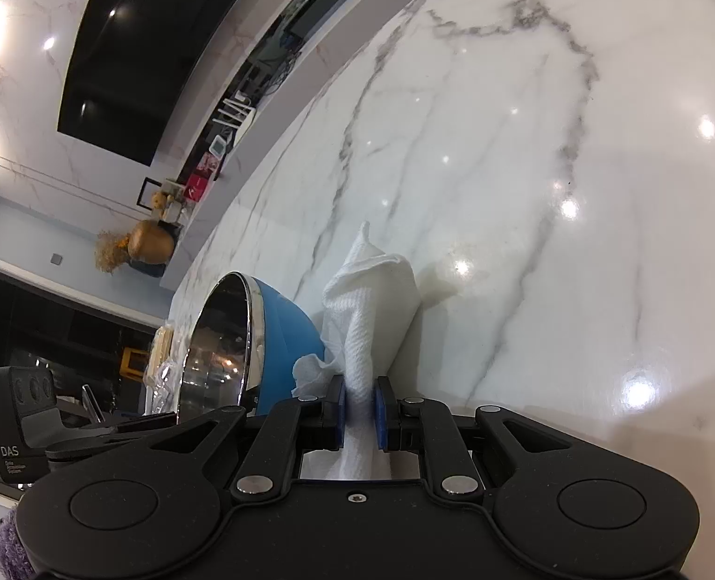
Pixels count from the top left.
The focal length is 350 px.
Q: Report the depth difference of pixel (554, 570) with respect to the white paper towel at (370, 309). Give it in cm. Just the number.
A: -10.4
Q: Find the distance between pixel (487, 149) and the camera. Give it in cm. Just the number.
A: 17.9
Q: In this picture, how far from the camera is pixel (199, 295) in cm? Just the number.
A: 61.7
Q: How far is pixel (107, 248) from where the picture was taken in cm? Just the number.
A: 206.9
